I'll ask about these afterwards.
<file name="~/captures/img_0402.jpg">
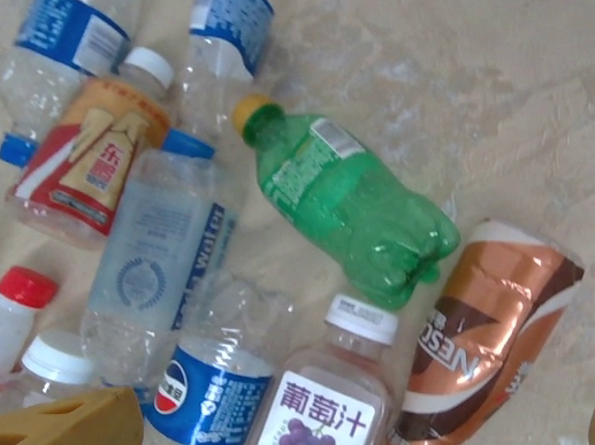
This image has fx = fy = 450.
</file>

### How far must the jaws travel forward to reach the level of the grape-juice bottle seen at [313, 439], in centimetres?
9.6

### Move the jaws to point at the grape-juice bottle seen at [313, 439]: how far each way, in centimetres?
left 2.7, down 12.3

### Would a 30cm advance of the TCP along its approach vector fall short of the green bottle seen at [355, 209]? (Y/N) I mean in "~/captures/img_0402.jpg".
N

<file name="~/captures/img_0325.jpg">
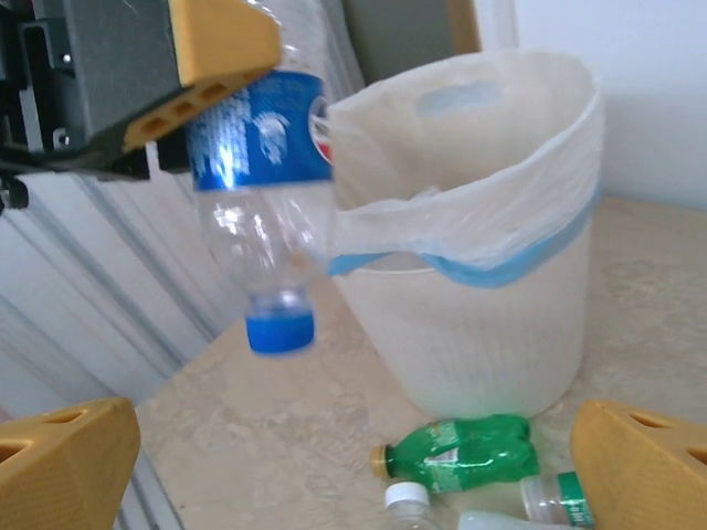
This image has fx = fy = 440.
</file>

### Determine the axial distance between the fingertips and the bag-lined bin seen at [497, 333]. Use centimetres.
20.5

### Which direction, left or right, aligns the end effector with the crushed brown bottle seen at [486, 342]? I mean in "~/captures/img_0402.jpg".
right

